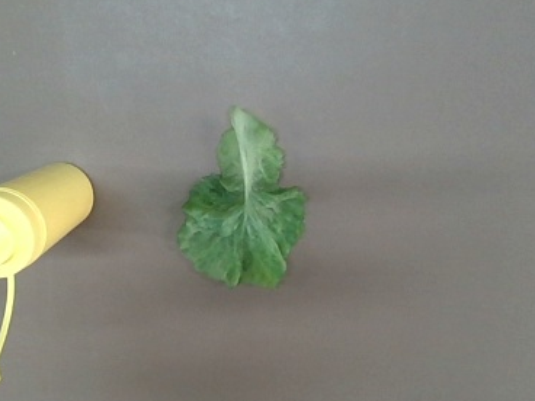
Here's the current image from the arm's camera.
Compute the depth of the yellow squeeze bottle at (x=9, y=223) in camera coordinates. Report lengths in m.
0.392
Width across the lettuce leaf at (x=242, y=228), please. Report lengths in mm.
110
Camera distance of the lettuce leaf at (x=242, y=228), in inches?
21.1
